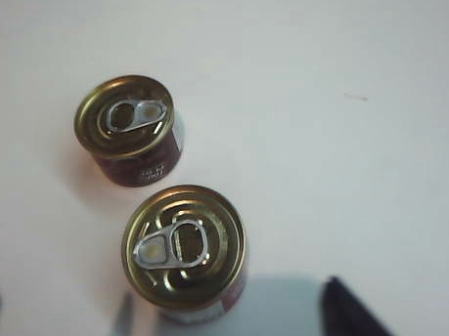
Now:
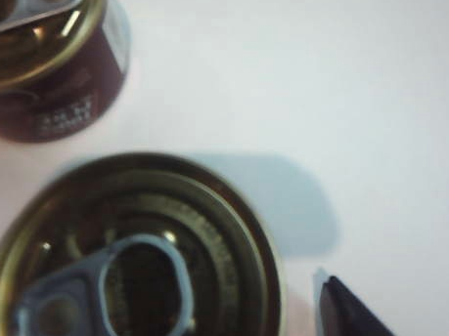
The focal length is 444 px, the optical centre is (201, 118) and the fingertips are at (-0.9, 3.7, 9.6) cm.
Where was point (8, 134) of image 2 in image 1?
[121, 182]
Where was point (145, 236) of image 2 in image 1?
[189, 220]
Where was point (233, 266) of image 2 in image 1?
[226, 234]
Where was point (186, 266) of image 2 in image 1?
[206, 233]
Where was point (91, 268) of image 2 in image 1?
[166, 232]
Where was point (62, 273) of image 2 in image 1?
[154, 234]
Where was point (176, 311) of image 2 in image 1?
[201, 250]
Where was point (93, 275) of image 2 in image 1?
[167, 235]
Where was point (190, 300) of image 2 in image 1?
[207, 246]
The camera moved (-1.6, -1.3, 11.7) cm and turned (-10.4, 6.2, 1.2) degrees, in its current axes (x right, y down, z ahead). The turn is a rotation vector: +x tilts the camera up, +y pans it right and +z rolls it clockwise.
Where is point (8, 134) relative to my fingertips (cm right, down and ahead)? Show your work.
In image 1: (121, 182)
Lens distortion: small
With the camera's turn undone = (121, 182) rotated by (10.4, -6.2, -1.2) degrees = (72, 104)
Shift in x = 72 - 8 = 64 px
Pixels from centre = 72 - 201 = -129 px
Depth = (focal length · move right - pixels from centre · move ahead) / shift = (444 · (-1.6) - (-129) · 11.7) / 64 = (-710.4 - (-1509.3)) / 64 = 798.9 / 64 = 12.5 cm
Right of the camera = (x - centre x) · depth / focal length = (8 - 201) · 12.5 / 444 = -5.4 cm
Down from the camera = (y - centre y) · depth / focal length = (134 - 118) · 12.5 / 444 = 0.5 cm
From the fingertips = (right, down, depth) - fingertips = (-5.4, 0.5, 12.5) - (-0.9, 3.7, 9.6) = (-4.5, -3.2, 2.9) cm
If I closed now, would that point be between the fingertips? no
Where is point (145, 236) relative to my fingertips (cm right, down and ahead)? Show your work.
In image 1: (189, 220)
Lens distortion: small
With the camera's turn undone = (189, 220) rotated by (10.4, -6.2, -1.2) degrees = (143, 139)
Shift in y = 139 - 236 = -97 px
Pixels from centre = 139 - 118 = 21 px
Depth = (focal length · move down - pixels from centre · move ahead) / shift = (444 · (-1.3) - 21 · 11.7) / (-97) = (-577.2 - 245.7) / (-97) = -822.9 / (-97) = 8.5 cm
Right of the camera = (x - centre x) · depth / focal length = (145 - 201) · 8.5 / 444 = -1.1 cm
Down from the camera = (y - centre y) · depth / focal length = (236 - 118) · 8.5 / 444 = 2.3 cm
From the fingertips = (right, down, depth) - fingertips = (-1.1, 2.3, 8.5) - (-0.9, 3.7, 9.6) = (-0.2, -1.4, -1.1) cm
If I closed now, would that point be between the fingertips? no
